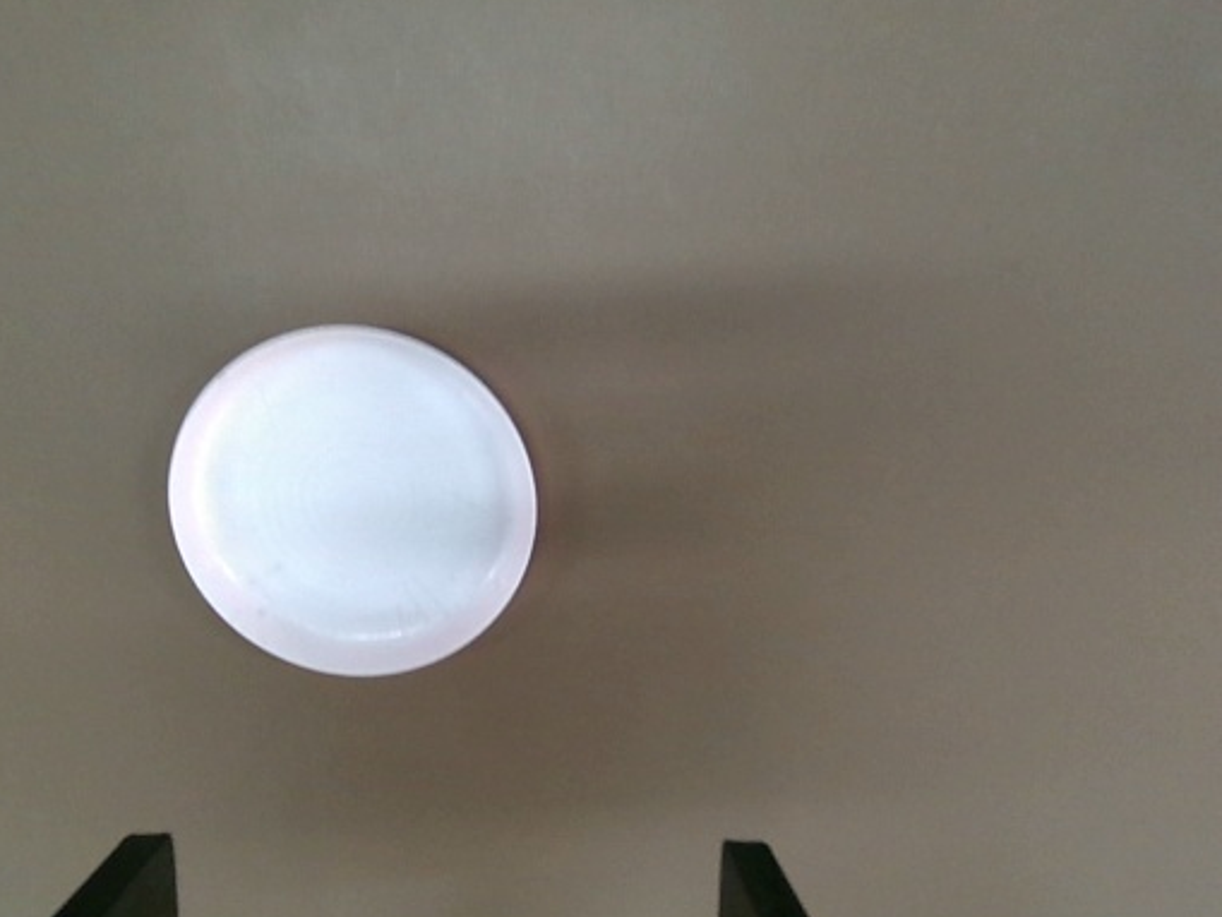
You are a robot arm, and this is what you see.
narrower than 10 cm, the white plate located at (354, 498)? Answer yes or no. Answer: No
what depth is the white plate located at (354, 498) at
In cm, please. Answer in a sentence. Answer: The white plate located at (354, 498) is at a depth of 48.2 cm.
